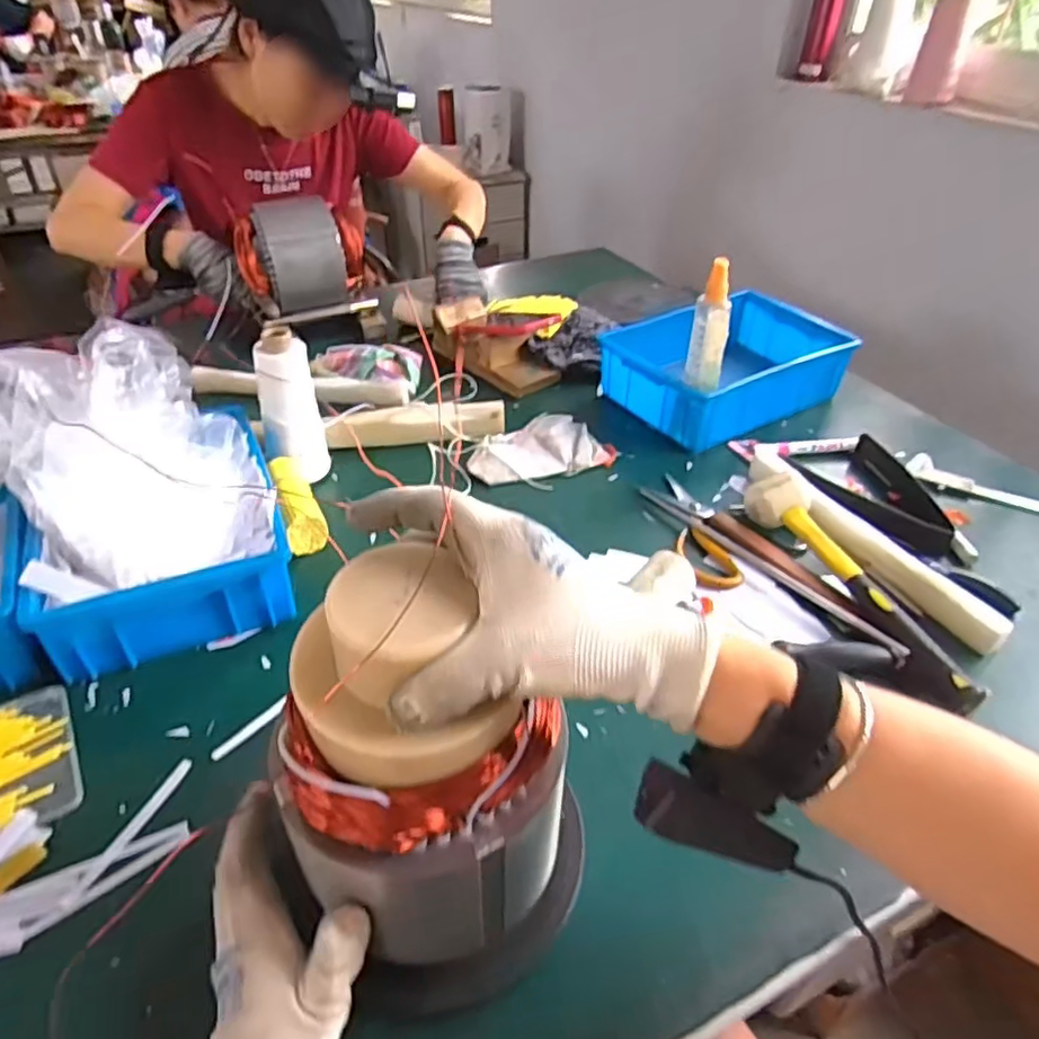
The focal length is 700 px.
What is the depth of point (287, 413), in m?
0.739
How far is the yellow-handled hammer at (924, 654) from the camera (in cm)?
64.0
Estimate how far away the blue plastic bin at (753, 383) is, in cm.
94.0
